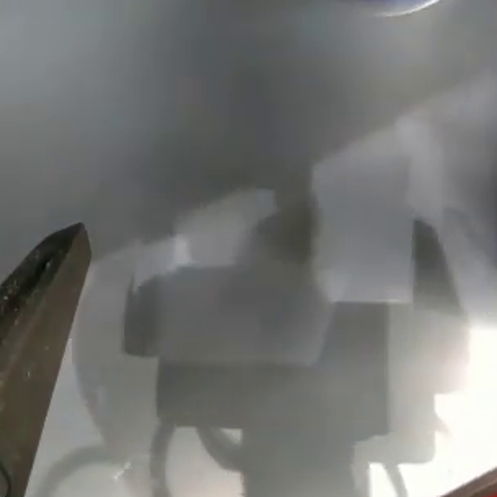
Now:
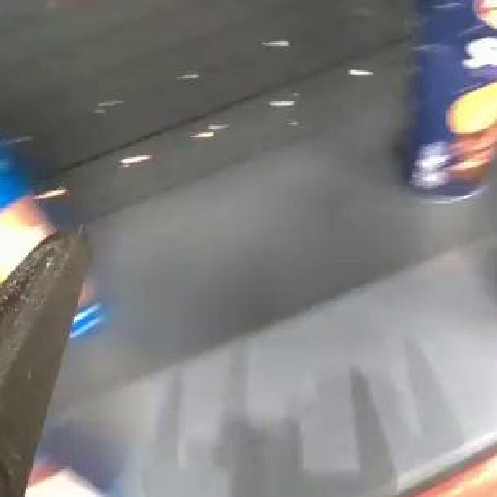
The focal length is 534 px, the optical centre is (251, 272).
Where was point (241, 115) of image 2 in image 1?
out of view
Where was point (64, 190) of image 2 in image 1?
out of view
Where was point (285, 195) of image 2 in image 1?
out of view
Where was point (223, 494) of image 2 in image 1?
out of view
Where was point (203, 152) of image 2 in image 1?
out of view
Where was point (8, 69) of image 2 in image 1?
out of view
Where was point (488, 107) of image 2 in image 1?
out of view
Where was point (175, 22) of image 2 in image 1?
out of view
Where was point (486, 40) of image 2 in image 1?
out of view
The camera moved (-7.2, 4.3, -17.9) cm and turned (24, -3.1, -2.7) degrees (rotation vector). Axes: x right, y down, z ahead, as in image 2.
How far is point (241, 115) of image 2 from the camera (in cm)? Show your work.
Same point in image 1: out of view, so can't triangulate
Estimated depth ~ 36.4 cm
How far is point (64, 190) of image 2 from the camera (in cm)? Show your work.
Same point in image 1: out of view, so can't triangulate
Estimated depth ~ 36.0 cm
